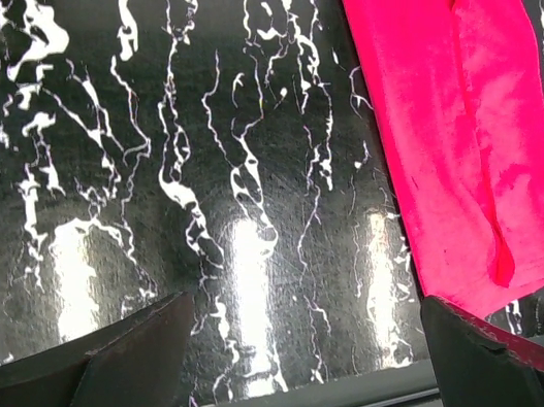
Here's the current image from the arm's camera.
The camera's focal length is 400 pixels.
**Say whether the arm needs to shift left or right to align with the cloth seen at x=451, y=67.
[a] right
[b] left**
a

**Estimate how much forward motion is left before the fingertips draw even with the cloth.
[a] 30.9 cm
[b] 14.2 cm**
a

